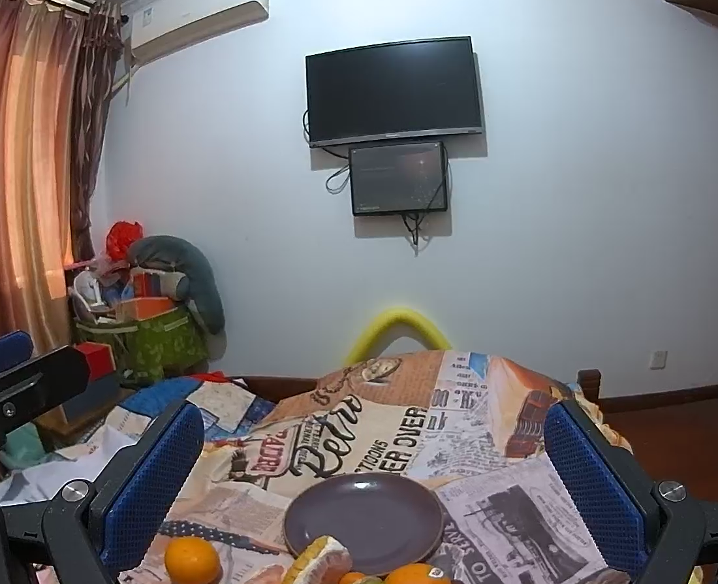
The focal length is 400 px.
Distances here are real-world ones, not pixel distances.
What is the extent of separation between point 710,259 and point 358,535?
196.6cm

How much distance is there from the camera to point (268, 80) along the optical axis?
1.708 metres

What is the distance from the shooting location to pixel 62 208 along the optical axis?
169.4 cm

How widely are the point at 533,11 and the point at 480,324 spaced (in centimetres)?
146.4

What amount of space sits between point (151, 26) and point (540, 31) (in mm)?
1985

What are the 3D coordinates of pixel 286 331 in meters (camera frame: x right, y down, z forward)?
(-0.347, 0.188, 1.903)

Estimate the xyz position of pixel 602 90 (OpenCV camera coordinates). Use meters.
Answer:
(1.056, -0.887, 1.373)

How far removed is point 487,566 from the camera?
34.8 centimetres

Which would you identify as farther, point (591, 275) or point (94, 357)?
point (591, 275)

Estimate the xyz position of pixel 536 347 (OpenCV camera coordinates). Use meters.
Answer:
(0.783, 0.247, 1.653)

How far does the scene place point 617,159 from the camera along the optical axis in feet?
4.652

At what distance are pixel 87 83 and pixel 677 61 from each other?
3.085 metres

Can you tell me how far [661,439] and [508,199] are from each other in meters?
1.270

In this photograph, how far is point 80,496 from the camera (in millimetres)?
62

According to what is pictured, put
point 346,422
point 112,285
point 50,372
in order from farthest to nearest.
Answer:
point 112,285, point 346,422, point 50,372

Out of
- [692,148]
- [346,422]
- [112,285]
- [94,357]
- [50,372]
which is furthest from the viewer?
[112,285]

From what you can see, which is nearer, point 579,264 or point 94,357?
point 94,357

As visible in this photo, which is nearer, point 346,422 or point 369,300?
point 346,422

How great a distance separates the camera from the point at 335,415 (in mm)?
734

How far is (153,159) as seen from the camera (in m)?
1.925

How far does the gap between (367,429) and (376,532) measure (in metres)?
0.290

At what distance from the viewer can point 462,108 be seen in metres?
1.476

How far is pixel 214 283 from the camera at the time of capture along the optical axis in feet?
6.122
